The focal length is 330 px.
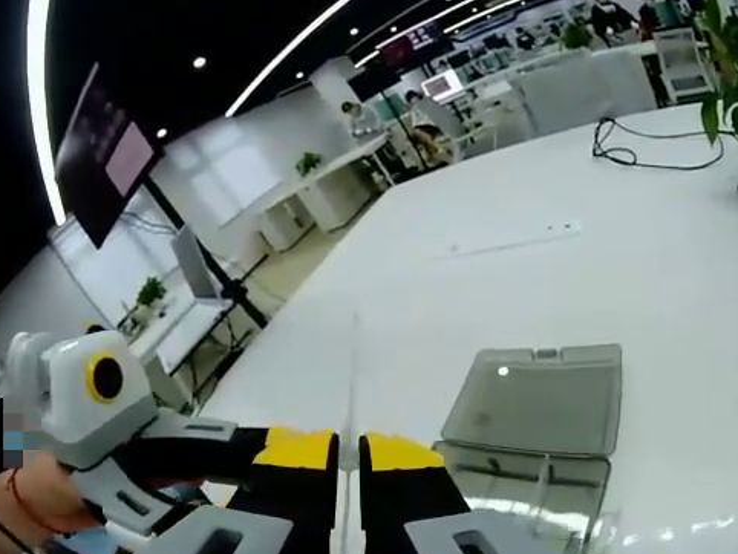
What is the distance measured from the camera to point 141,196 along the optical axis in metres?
3.97

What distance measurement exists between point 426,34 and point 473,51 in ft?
15.92

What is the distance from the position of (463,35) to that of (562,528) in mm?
7675

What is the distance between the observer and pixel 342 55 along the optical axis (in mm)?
5325

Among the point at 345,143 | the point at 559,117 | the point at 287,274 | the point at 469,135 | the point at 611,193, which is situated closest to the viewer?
the point at 611,193

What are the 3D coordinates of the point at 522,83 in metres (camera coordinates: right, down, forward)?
(0.522, -0.647, 0.855)

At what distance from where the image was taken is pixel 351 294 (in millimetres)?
712

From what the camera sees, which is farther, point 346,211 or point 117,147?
point 346,211

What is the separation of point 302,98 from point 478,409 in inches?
273.56

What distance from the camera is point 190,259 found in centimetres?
84.5

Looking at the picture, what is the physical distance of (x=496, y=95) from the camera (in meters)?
2.14

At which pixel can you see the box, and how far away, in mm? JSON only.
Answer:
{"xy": [532, 421], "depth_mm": 242}

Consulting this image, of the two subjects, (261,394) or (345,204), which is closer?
(261,394)

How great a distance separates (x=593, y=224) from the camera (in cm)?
43.3

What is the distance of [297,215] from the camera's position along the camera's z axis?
4931 mm

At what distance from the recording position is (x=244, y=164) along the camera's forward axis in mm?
5155

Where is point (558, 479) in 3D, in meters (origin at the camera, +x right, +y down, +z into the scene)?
(0.162, 0.167, 0.198)

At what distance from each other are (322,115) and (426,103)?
4.76 metres

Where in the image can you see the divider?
[351, 404]
